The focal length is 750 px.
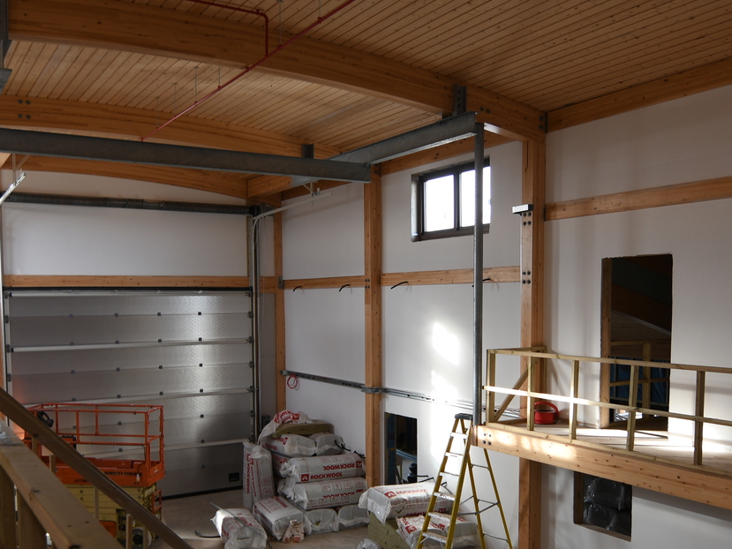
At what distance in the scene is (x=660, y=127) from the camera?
7.67 metres

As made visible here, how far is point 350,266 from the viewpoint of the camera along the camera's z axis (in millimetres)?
12641

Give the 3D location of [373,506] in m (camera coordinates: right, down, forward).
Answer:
(0.12, 3.20, 10.01)

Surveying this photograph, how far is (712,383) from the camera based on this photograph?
7.00 meters

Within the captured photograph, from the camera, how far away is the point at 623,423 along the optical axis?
26.9ft

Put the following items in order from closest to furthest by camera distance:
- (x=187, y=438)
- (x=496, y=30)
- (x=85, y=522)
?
(x=85, y=522), (x=496, y=30), (x=187, y=438)

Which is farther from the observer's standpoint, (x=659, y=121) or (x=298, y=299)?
(x=298, y=299)

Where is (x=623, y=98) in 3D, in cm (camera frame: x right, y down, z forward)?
(264, -176, 799)

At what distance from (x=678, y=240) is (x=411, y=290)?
4538 millimetres

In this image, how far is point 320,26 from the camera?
257 inches

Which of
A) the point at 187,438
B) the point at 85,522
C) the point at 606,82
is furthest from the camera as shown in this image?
the point at 187,438

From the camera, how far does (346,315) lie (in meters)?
12.8

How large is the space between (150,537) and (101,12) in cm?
667

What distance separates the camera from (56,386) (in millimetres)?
12949

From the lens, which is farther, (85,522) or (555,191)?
(555,191)

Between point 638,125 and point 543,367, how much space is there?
111 inches

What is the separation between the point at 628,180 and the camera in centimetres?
795

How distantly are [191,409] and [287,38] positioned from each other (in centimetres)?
905

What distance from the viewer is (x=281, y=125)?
33.3 feet

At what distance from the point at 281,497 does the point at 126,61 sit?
7498 mm

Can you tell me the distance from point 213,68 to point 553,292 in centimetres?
446

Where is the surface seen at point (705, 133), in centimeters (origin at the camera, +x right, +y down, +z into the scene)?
(317, -128, 725)

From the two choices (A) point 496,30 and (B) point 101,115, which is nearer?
(A) point 496,30
